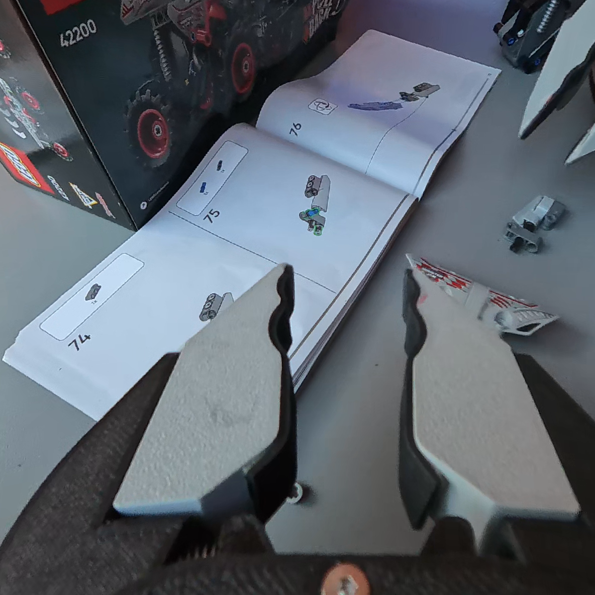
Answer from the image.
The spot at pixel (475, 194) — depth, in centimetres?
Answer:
25.8 cm.
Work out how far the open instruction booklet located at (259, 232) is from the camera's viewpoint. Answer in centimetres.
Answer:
23.6 cm.
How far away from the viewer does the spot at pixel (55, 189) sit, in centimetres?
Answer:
25.3 cm.
